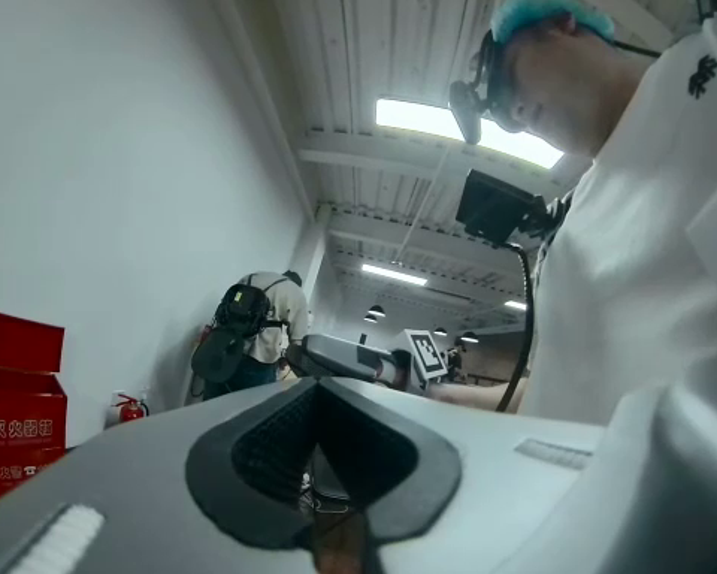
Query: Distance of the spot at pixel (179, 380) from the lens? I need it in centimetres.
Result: 89.4
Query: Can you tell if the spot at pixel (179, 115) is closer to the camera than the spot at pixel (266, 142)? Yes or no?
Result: Yes.
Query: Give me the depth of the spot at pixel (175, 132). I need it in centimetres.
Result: 59.9
